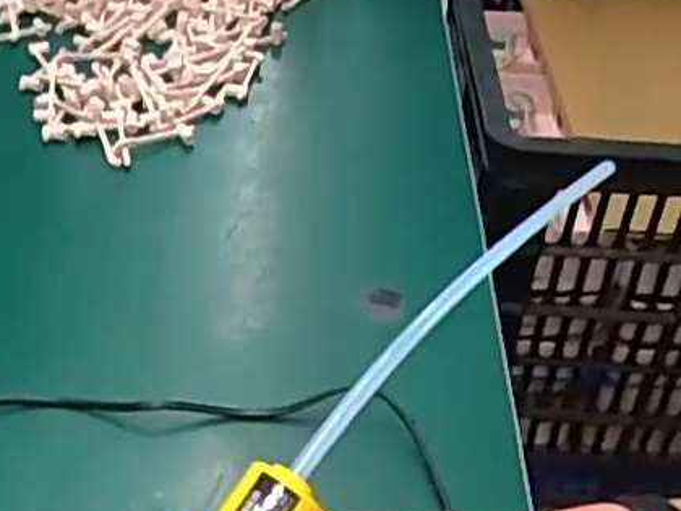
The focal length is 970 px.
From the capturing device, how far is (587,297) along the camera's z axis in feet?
2.526

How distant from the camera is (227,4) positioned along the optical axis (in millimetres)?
902

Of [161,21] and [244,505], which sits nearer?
[244,505]

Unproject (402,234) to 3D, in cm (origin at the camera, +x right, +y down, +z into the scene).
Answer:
(5.5, -2.1, 92.1)

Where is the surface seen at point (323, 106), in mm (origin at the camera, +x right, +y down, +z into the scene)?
(-18, -139, 895)

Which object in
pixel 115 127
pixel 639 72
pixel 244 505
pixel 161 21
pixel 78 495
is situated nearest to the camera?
pixel 244 505

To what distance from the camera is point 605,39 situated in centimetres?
99.2

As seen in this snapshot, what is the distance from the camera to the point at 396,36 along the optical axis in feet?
3.406

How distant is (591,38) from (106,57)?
48.3 cm

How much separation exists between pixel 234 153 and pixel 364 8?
0.327 m

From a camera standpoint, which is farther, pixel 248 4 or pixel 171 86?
pixel 248 4

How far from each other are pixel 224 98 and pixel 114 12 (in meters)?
0.165

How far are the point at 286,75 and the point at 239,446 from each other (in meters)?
0.420

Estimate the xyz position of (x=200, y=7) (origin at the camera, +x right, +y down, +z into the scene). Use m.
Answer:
(-0.134, -0.237, 0.903)

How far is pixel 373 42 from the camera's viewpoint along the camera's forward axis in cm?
100.7

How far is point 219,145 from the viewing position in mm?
766

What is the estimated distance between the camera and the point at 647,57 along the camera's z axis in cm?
97.0

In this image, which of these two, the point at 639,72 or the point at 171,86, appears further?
the point at 639,72

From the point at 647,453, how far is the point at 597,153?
1.147ft

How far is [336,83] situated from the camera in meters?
0.933

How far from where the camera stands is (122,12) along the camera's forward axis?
869 mm

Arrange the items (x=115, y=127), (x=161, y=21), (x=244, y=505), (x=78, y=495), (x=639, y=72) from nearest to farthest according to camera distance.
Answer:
(x=244, y=505) < (x=78, y=495) < (x=115, y=127) < (x=161, y=21) < (x=639, y=72)

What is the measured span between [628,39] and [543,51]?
3.27 inches
